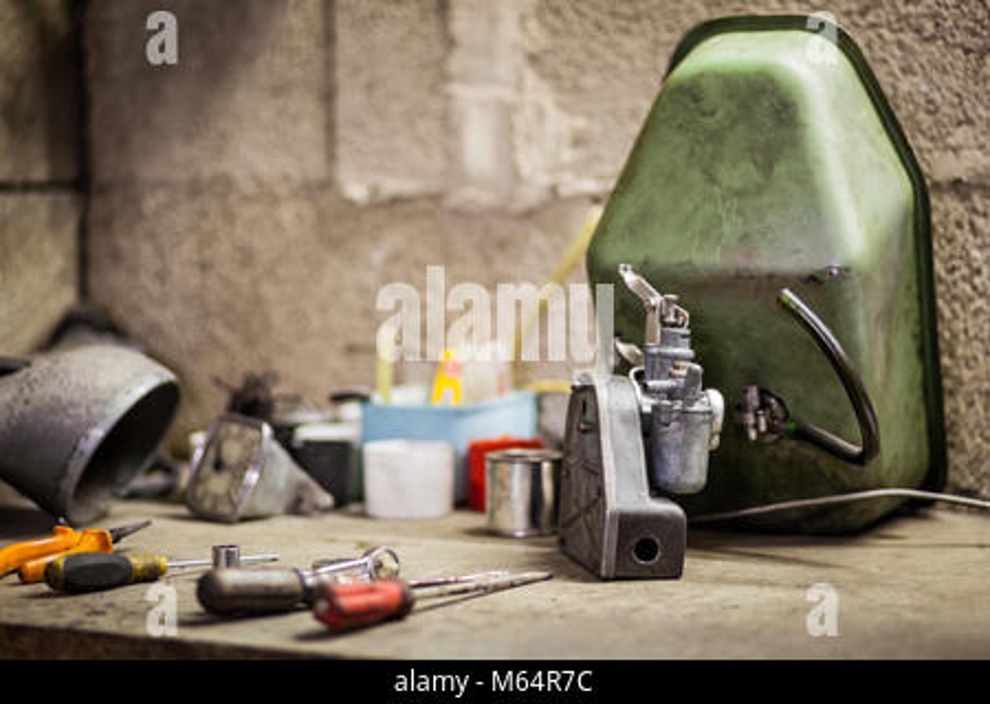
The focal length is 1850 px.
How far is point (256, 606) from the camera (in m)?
1.27
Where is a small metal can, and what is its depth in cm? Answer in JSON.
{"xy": [522, 491], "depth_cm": 157.4}
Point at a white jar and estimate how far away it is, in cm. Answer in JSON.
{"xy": [408, 478], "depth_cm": 166.7}
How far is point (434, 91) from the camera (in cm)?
189.3
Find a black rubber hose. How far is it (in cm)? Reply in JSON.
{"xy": [848, 383], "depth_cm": 142.7}
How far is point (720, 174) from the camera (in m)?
1.50
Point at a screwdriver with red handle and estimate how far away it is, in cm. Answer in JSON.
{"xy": [399, 597], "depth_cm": 126.4}
